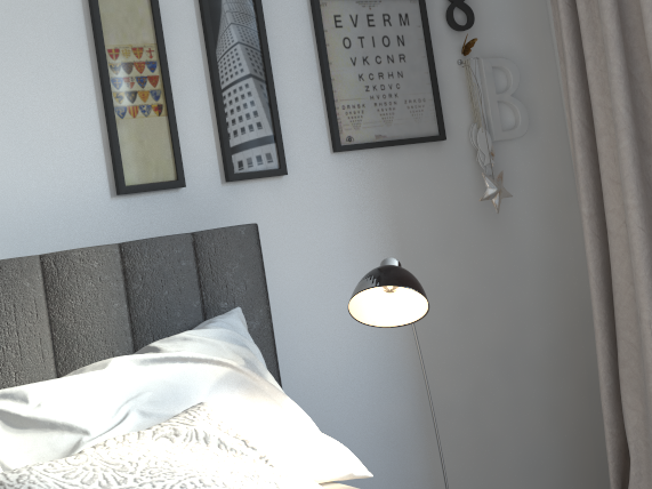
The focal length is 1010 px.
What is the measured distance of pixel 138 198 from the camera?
232 cm

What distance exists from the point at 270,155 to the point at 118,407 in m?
0.82

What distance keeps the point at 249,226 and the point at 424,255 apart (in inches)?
25.0

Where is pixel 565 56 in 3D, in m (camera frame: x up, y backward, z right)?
(0.49, -2.64, 0.63)

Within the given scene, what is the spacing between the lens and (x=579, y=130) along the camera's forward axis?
2.63 m

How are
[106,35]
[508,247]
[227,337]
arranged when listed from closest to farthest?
[227,337]
[106,35]
[508,247]

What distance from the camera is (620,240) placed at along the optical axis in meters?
2.58

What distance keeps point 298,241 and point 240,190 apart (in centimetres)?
20

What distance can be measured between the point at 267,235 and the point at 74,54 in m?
0.63

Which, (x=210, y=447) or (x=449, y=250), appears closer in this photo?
(x=210, y=447)

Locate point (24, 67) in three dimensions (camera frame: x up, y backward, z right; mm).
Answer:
(386, -2197, -660)

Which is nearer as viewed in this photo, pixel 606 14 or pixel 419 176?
pixel 606 14

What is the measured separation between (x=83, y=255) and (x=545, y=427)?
1.49 m

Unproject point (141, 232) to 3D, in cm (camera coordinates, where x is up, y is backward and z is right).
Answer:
(3, -232, -42)

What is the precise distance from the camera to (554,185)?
3.01m

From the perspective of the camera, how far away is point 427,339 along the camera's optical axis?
107 inches

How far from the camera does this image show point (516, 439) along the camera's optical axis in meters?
2.86

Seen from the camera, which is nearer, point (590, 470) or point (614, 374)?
point (614, 374)

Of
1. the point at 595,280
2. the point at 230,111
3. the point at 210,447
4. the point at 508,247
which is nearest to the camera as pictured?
the point at 210,447

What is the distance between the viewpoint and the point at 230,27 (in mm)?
2458

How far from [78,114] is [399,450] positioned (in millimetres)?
1179

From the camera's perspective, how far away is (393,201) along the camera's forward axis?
8.84 feet

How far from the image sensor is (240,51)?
97.1 inches
